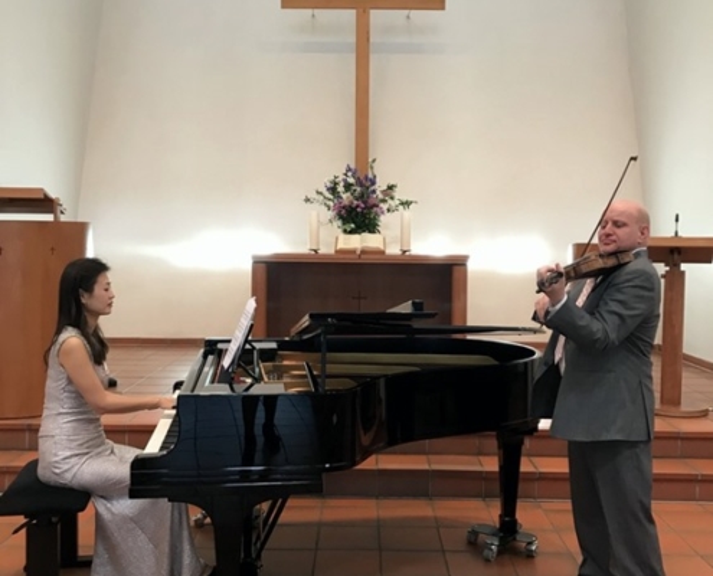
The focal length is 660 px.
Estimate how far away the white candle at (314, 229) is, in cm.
539.5
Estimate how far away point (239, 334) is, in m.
2.209
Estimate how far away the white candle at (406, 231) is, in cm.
546.5
